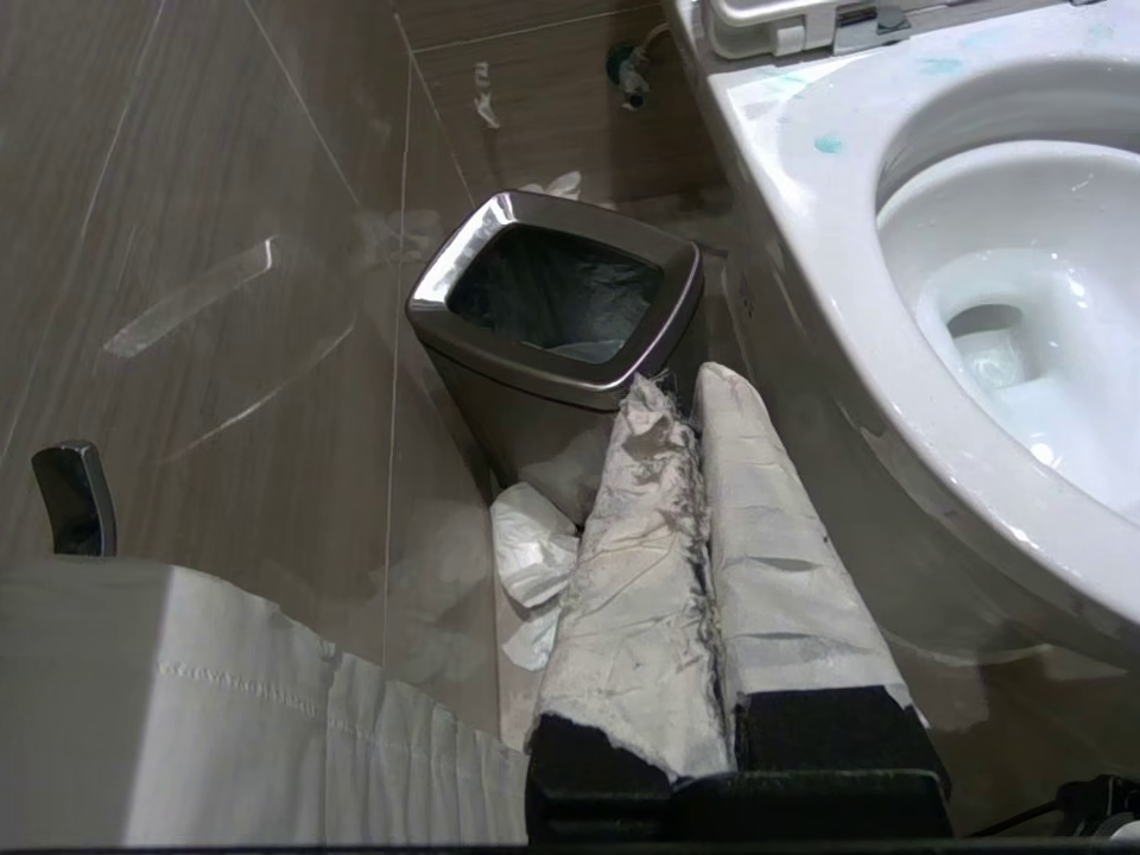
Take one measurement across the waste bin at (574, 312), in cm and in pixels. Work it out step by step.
Real span: about 25.9 cm
Opposite edges: (472, 429), (652, 226)
Apparent span = sqrt((652 - 472)^2 + (429 - 226)^2) = 271 px
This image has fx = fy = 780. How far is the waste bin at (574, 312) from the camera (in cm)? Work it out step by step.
Distance from the camera = focal length * real span / apparent span = 780 * 25.9 / 271 = 74.5 cm
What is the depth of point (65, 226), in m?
0.32
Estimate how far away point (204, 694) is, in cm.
18.5
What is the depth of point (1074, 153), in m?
0.58
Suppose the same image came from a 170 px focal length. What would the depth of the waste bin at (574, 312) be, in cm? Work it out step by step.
Distance from the camera = focal length * real span / apparent span = 170 * 25.9 / 271 = 16.2 cm
